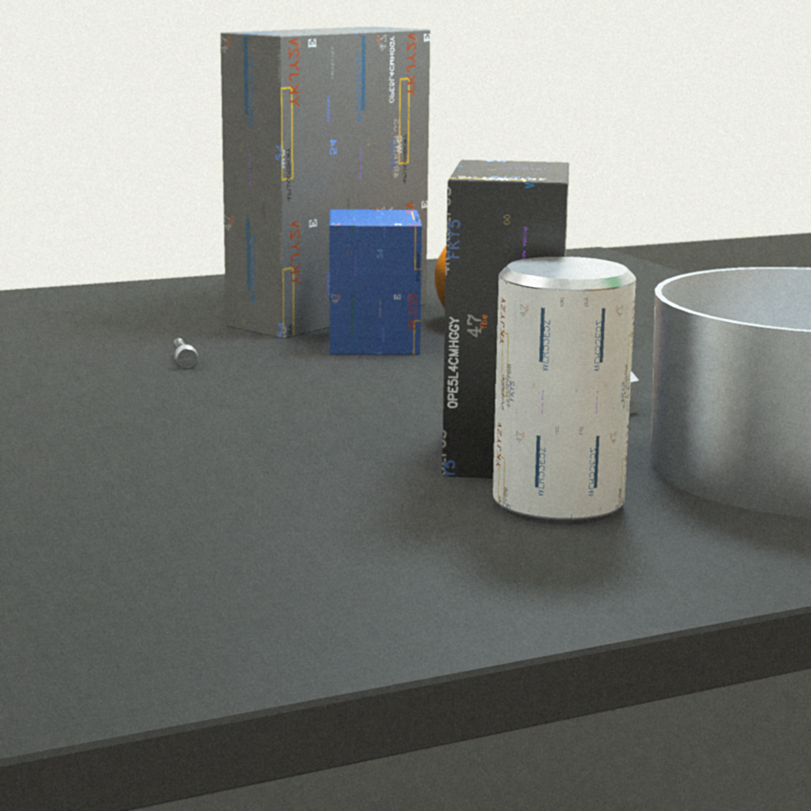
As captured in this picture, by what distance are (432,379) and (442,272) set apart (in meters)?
0.144

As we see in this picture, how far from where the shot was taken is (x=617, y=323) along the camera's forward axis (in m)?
0.769

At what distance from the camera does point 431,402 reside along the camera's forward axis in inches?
39.50

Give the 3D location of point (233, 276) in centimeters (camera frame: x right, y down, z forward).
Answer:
(-12.6, -9.4, 118.4)

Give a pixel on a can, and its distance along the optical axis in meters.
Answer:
(563, 388), 0.768 meters

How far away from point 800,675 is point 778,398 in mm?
1898

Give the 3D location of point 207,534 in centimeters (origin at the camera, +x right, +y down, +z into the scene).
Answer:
(-9.5, 6.1, 77.3)

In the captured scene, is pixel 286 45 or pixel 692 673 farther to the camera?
pixel 286 45

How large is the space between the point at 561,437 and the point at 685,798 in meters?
1.551

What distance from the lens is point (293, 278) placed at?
116.0cm

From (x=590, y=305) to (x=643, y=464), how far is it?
15.7 cm

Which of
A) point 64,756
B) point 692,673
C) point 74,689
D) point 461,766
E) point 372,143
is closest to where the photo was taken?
point 64,756

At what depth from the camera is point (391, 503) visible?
0.819 meters

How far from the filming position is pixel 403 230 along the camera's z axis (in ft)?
3.600

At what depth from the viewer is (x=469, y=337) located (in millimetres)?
839

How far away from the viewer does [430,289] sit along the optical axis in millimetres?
1343

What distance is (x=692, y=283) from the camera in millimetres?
916
